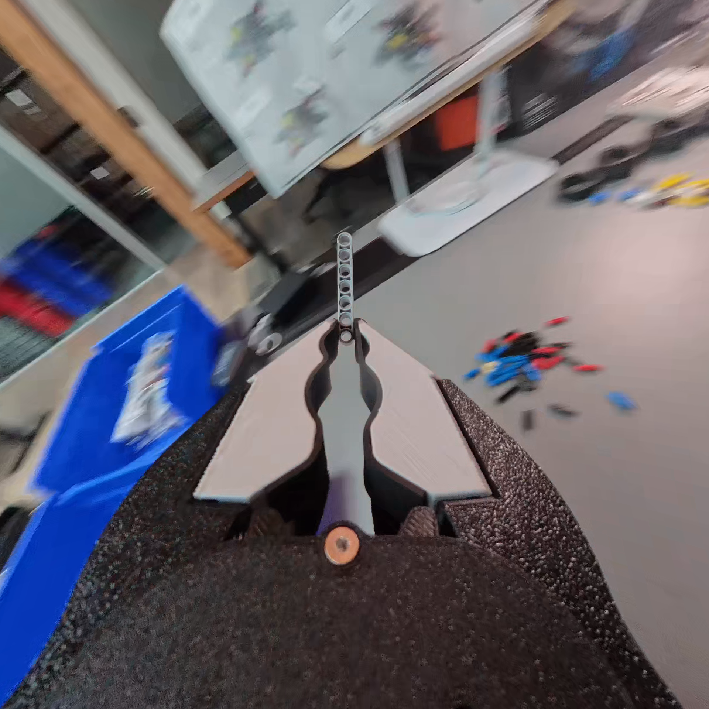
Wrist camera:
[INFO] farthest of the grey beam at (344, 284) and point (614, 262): point (614, 262)
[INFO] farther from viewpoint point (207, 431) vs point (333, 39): point (333, 39)
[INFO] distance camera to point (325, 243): 82.8 in
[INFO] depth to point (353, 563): 2.1 in
